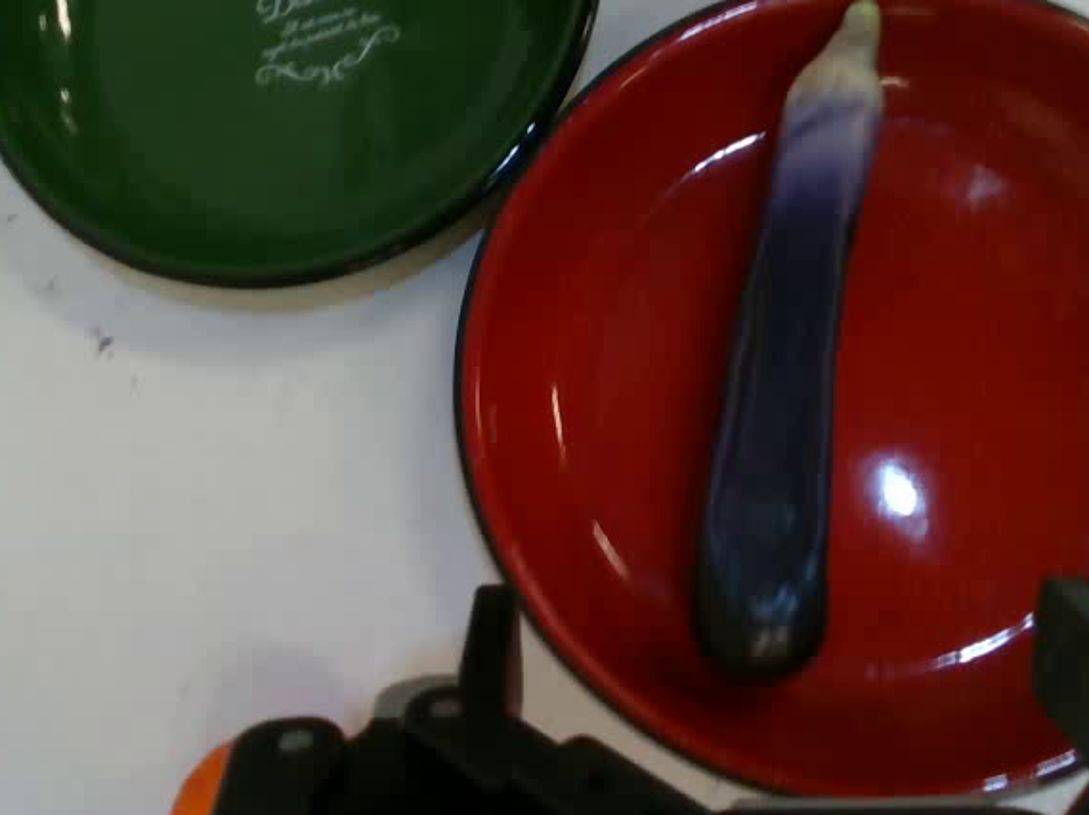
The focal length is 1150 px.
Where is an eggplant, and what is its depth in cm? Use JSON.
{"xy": [788, 415], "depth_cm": 33.2}
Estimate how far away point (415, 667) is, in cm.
37.5
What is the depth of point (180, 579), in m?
0.39
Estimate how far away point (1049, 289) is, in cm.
36.3
